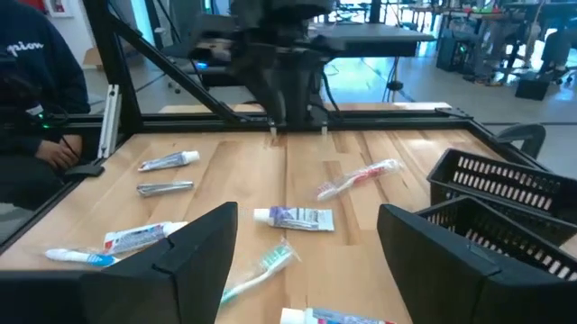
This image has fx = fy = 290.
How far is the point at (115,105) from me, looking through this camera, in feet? 1.9 feet
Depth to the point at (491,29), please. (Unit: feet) 12.3 feet
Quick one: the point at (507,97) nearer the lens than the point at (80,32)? yes
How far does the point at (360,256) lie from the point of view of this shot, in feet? 1.1 feet
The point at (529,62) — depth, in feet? 11.8 feet
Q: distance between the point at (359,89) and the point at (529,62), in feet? 7.6 feet
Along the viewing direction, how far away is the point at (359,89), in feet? 10.5 feet
